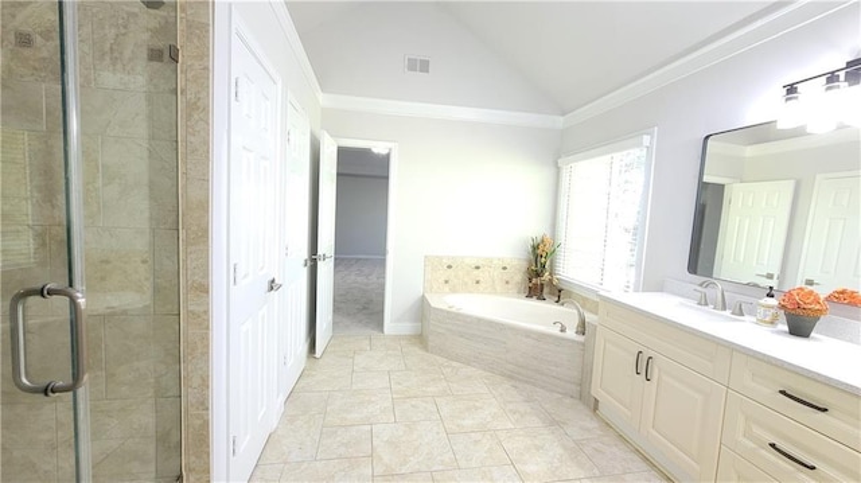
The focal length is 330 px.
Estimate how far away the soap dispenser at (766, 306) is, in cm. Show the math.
Edges: (770, 285), (766, 325)
Physical span: about 20.4 cm
Span in the image = sqrt((770 - 766)^2 + (325 - 285)^2) = 40 px
Distance = focal length * physical span / span in the image = 330 * 20.4 / 40 = 168.3 cm
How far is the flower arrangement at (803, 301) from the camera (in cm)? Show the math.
Edges: (779, 299), (828, 308)
Physical span: about 22.4 cm
Span in the image = sqrt((828 - 779)^2 + (308 - 299)^2) = 50 px
Distance = focal length * physical span / span in the image = 330 * 22.4 / 50 = 147.8 cm
